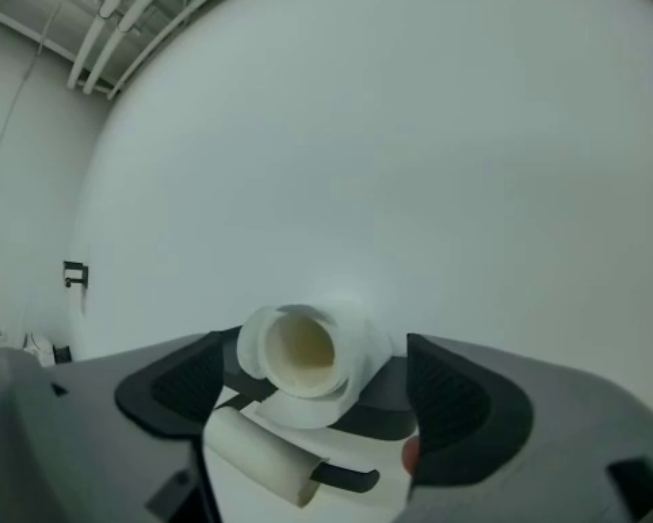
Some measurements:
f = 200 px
Not the pixel distance, the real one: how far is the surface at (274, 90) from the surface at (416, 268)? Use centimeters. Answer in JSON.
Answer: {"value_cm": 33.5}
what is distance of the surface at (155, 266) to the camera
Use centimeters. Answer in JSON.
Answer: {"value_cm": 32.2}
Is the gap between the camera and the surface at (488, 245) smaller than 40 cm? Answer in JSON.
Answer: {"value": true}
